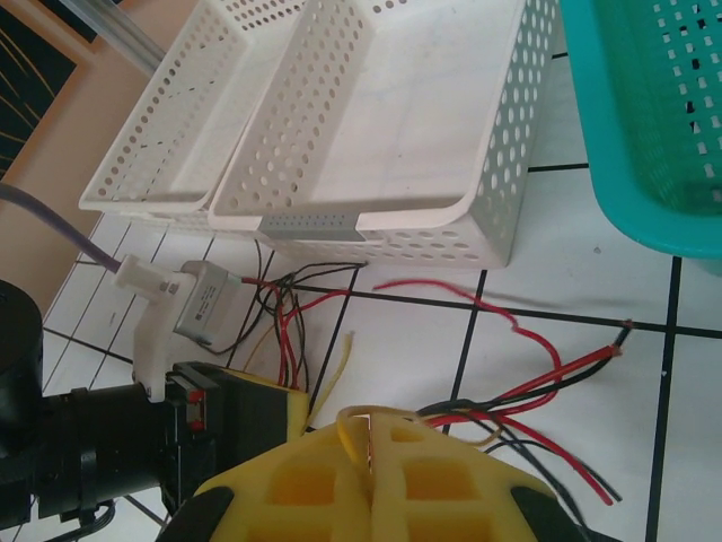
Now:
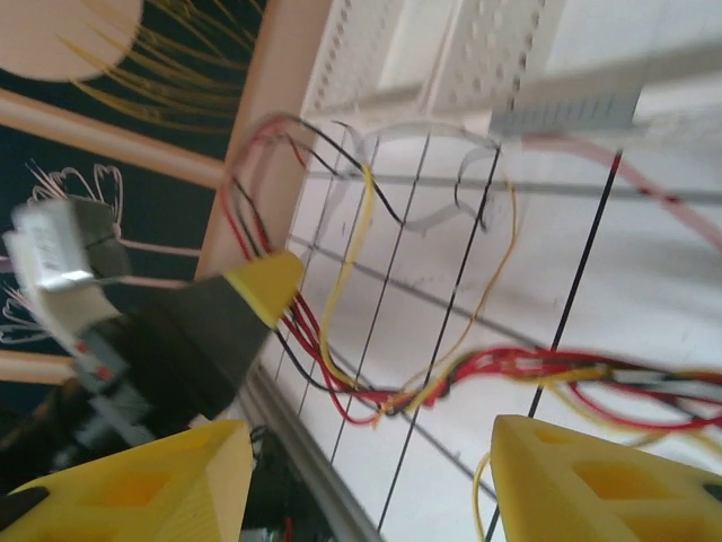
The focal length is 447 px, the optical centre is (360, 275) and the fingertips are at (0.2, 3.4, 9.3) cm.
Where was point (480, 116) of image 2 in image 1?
[254, 217]
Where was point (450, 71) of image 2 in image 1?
[233, 183]
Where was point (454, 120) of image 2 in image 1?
[231, 217]
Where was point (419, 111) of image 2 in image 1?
[203, 207]
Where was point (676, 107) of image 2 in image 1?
[381, 227]
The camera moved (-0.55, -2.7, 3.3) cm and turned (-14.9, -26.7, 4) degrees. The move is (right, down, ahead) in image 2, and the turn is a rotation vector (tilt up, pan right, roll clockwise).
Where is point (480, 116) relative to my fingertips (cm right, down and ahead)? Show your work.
In image 1: (254, 217)
Lens distortion: small
Corrected for the turn = (254, 217) rotated by (14.9, 26.7, -4) degrees = (459, 91)
Shift in y = 91 - 116 = -25 px
Pixels from centre = 91 - 275 = -184 px
Depth = (focal length · move down - pixels from centre · move ahead) / shift = (447 · (-2.7) - (-184) · 3.3) / (-25) = (-1206.9 - (-607.2)) / (-25) = -599.7 / (-25) = 24.0 cm
Right of the camera = (x - centre x) · depth / focal length = (480 - 360) · 24.0 / 447 = 6.4 cm
Down from the camera = (y - centre y) · depth / focal length = (116 - 275) · 24.0 / 447 = -8.5 cm
Offset = (right, down, depth) - fingertips = (6.4, -8.5, 24.0) - (0.2, 3.4, 9.3) = (6.2, -11.9, 14.7) cm
Between the fingers? no
